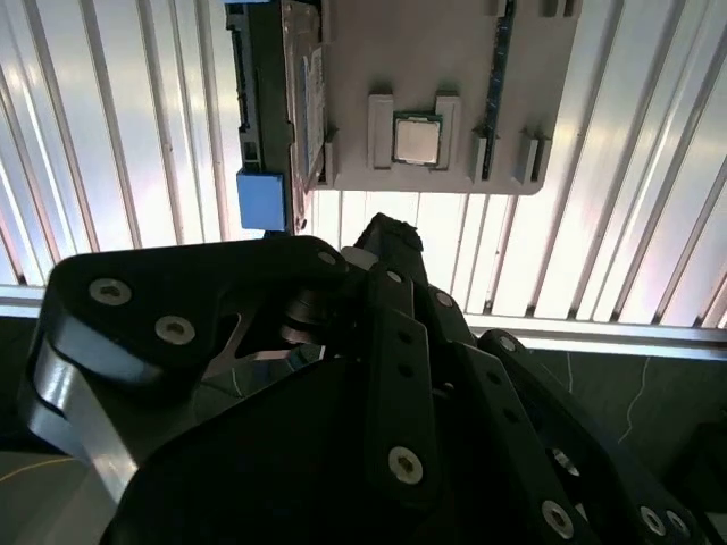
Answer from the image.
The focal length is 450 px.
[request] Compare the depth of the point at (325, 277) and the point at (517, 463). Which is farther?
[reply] The point at (325, 277) is farther.
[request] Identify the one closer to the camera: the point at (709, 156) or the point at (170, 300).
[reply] Looks like the point at (170, 300).
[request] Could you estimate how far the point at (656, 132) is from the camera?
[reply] Approximately 33.5 cm.
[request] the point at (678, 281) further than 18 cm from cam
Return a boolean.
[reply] true
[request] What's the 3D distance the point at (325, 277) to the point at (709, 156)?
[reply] Roughly 37.2 cm in a straight line.
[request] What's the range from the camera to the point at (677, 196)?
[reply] Looks like 35.9 cm.
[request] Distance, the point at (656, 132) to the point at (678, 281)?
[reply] Looks like 14.4 cm.
